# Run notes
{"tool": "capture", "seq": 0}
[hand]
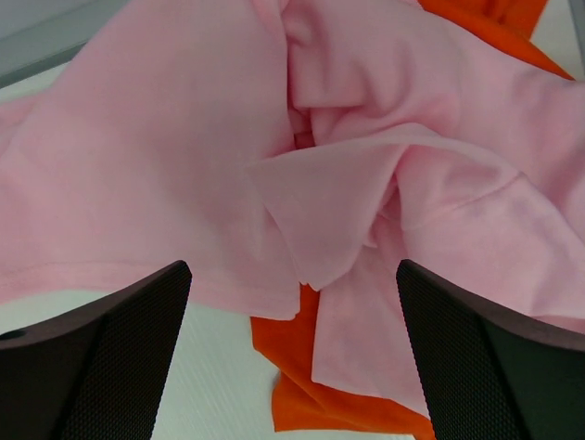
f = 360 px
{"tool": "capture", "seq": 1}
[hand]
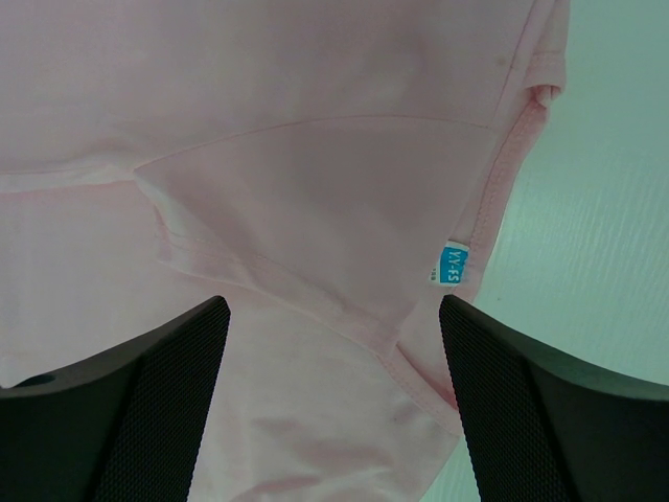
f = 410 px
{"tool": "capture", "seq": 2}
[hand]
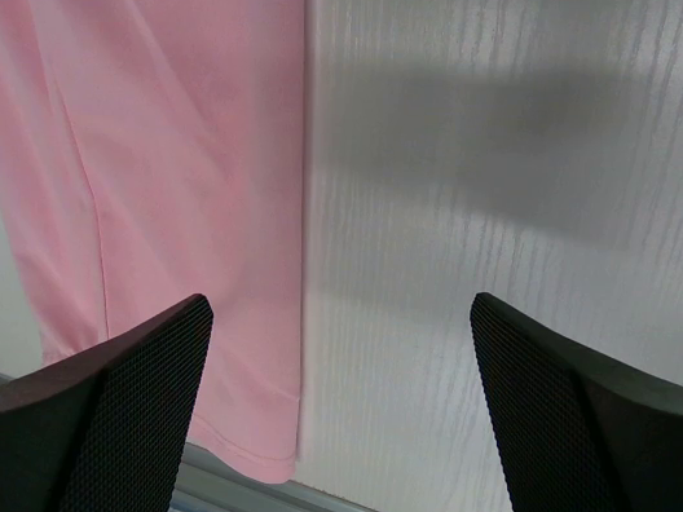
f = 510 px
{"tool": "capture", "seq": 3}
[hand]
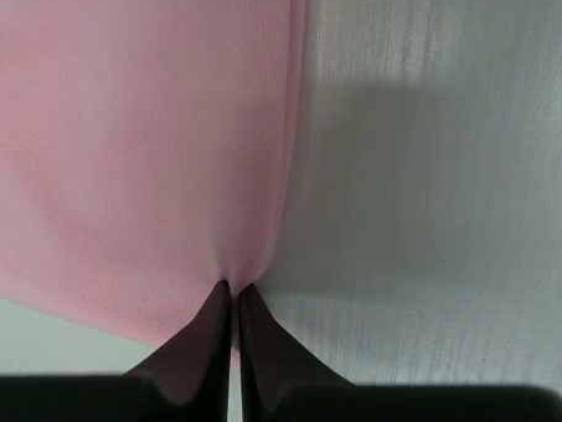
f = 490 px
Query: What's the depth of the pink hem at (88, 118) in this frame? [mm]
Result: 138 mm
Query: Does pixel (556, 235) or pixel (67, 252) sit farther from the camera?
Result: Pixel (67, 252)
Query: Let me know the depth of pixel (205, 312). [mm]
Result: 115 mm
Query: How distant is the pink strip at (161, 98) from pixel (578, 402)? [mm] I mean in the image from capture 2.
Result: 196 mm
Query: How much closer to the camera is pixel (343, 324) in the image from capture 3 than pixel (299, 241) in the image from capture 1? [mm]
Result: 78 mm
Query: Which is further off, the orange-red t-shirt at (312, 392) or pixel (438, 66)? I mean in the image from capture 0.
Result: The orange-red t-shirt at (312, 392)
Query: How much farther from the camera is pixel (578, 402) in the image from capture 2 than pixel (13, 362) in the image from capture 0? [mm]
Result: 25 mm
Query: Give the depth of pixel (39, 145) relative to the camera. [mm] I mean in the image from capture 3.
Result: 150 mm
